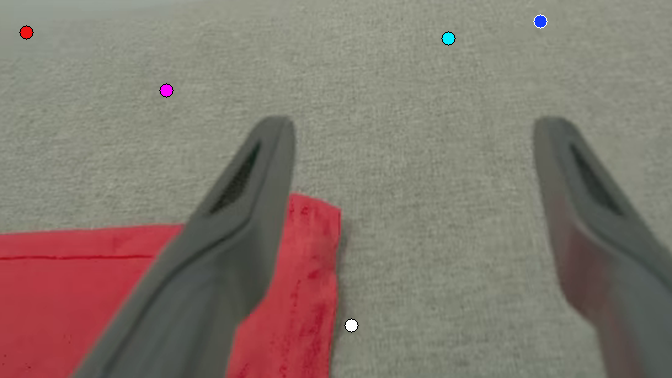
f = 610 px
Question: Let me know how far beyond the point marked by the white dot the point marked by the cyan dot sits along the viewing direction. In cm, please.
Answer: 9.6 centimeters

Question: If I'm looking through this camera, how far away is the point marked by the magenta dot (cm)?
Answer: 30.7 centimeters

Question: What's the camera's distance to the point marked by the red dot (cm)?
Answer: 40.4 centimeters

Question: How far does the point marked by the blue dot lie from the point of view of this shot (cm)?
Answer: 28.9 centimeters

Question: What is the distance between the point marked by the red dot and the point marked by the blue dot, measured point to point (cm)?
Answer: 32.8 centimeters

